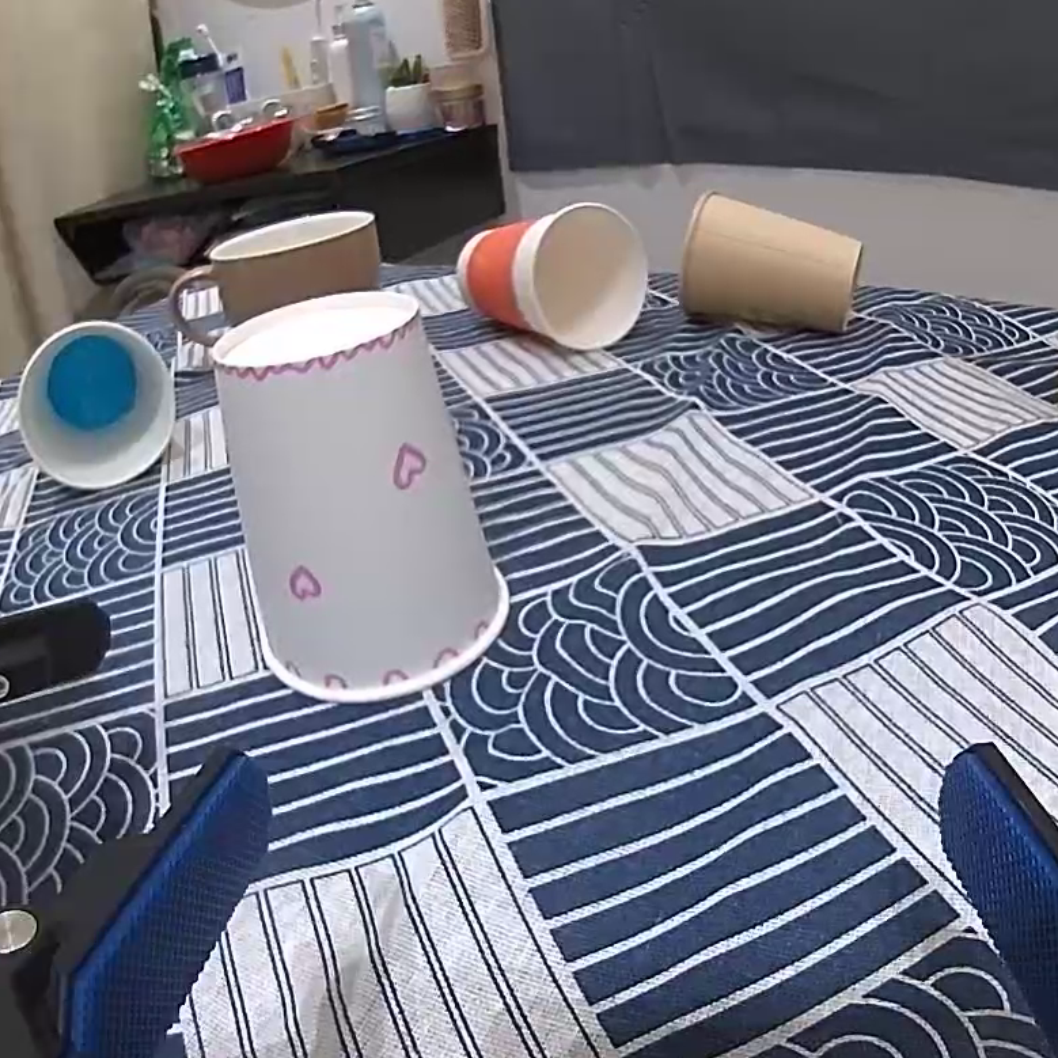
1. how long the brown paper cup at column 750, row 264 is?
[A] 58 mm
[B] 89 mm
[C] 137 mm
B
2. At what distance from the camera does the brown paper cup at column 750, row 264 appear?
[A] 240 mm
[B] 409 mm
B
